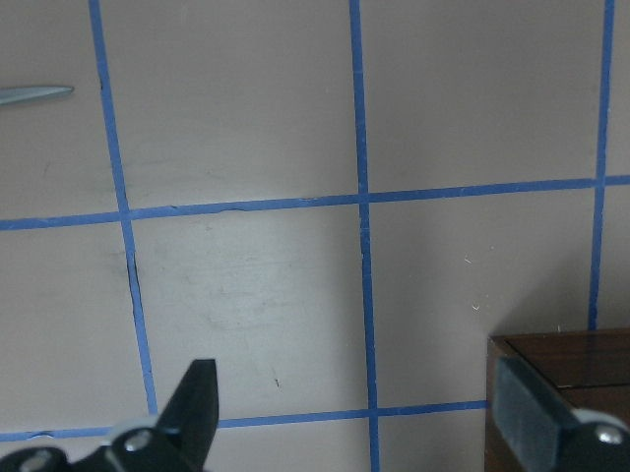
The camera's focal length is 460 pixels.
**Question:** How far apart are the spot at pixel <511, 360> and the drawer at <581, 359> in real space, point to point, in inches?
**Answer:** Around 14.8 inches.

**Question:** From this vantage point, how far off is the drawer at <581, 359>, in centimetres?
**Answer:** Approximately 44.0 centimetres.

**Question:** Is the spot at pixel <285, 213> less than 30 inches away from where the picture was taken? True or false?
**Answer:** true

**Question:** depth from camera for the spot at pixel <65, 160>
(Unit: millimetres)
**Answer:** Estimated at 449 millimetres.

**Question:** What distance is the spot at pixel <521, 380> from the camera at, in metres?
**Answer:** The spot at pixel <521, 380> sits about 0.120 metres away.

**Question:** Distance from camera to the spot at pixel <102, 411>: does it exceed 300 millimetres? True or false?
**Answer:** true

